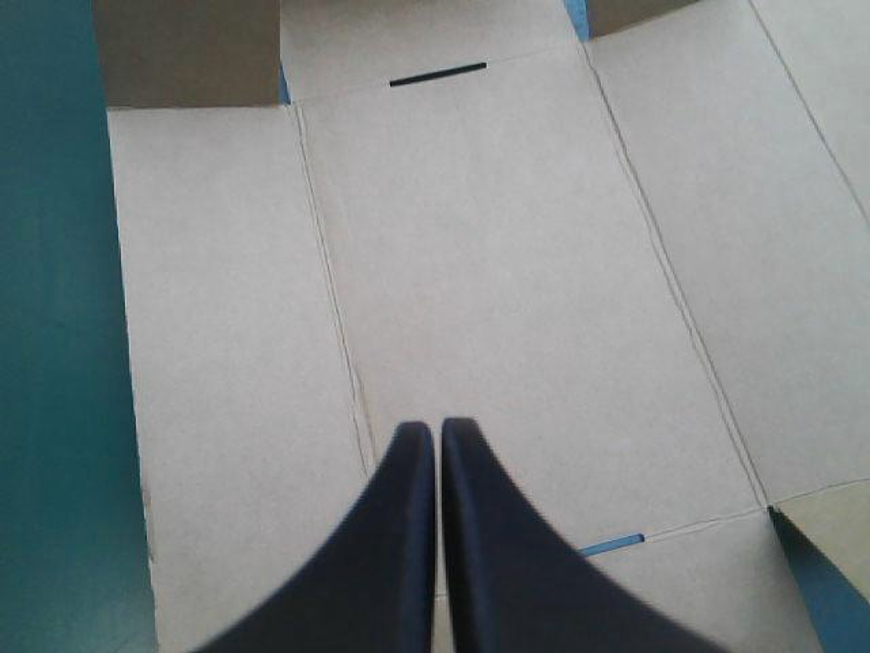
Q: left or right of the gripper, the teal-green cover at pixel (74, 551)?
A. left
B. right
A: A. left
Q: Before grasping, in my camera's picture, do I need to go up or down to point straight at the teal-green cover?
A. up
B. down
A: B. down
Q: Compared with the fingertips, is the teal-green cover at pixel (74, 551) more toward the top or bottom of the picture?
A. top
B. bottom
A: B. bottom
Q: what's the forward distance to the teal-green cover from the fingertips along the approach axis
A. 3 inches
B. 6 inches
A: B. 6 inches
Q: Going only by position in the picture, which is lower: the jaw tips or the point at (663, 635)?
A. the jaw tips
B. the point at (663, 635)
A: B. the point at (663, 635)
